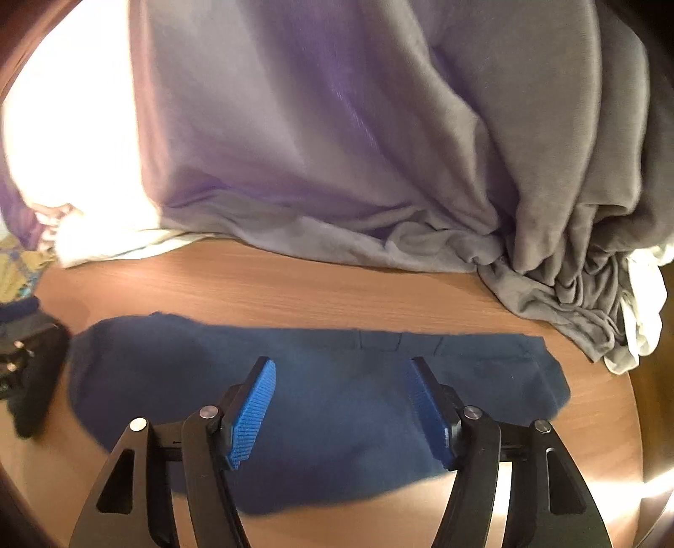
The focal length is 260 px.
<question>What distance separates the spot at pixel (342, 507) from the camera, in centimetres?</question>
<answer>roughly 14.9 centimetres</answer>
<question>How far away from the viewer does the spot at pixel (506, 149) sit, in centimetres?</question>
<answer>roughly 16.6 centimetres</answer>
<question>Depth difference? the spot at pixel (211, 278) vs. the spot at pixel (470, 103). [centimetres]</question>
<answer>roughly 14.5 centimetres</answer>
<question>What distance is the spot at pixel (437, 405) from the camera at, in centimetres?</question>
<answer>roughly 7.9 centimetres</answer>
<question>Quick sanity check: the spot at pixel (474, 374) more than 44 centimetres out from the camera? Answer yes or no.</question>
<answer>no</answer>
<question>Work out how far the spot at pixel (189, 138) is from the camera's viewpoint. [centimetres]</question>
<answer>roughly 19.8 centimetres</answer>
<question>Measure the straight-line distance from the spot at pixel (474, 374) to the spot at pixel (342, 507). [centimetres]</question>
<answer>roughly 16.8 centimetres</answer>
